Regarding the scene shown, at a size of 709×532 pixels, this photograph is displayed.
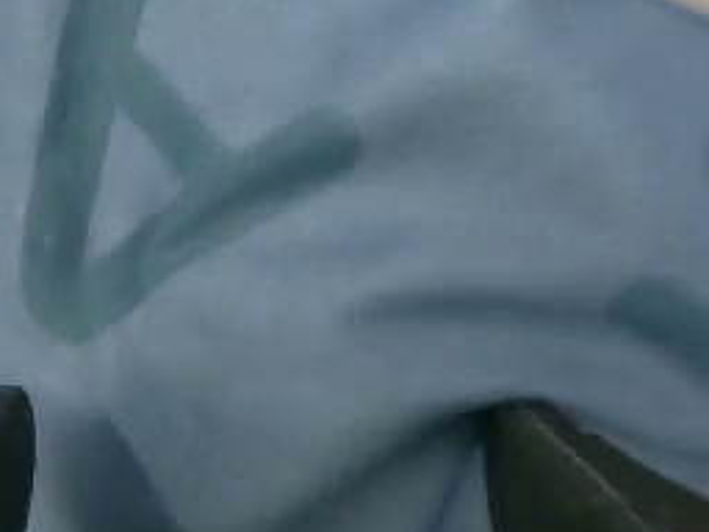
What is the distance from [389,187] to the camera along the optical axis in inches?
5.62

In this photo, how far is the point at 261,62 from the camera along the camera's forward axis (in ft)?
0.481

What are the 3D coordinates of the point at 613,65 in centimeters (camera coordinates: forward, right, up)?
(13.5, 3.1, 2.4)

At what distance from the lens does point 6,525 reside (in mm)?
131

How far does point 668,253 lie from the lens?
138 mm

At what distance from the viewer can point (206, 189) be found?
0.495 ft

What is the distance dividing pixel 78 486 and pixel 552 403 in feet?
0.229

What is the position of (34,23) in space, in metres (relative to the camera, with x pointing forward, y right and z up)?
(0.158, -0.048, 0.036)

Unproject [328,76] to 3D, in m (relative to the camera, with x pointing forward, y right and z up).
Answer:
(0.143, -0.004, 0.025)

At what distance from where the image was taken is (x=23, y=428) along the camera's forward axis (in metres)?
0.140

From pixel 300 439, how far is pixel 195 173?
4.0 cm

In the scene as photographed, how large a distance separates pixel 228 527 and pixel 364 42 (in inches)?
2.70

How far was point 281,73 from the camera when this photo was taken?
0.145 meters

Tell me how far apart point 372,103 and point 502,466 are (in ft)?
0.159

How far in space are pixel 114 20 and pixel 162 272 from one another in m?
0.037

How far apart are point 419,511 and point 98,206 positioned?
0.209 ft

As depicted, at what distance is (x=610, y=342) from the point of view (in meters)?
0.142

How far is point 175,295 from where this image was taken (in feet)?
0.496
